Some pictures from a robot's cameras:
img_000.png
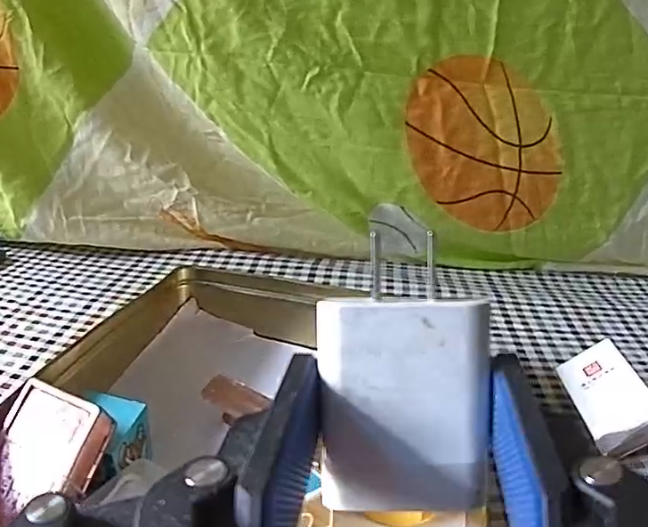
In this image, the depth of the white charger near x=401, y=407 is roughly 4.3 inches.
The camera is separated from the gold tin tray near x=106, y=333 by 10.8 inches.
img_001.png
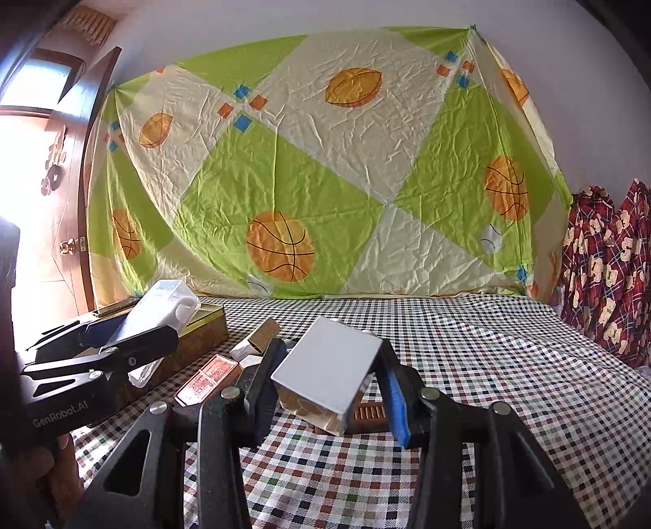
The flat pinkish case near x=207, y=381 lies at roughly 8.2 inches from the camera.
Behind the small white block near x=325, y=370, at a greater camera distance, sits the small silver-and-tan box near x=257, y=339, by 8.0 inches.
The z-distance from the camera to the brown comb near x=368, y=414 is 7.3 inches.
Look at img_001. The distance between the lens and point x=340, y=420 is 3.1 inches.
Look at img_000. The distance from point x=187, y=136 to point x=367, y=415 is 16.5 inches.
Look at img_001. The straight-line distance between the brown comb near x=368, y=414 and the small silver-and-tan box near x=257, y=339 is 6.6 inches.
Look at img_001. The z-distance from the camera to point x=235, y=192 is 20.3 inches.
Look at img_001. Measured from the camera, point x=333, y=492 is 4.7 inches away.
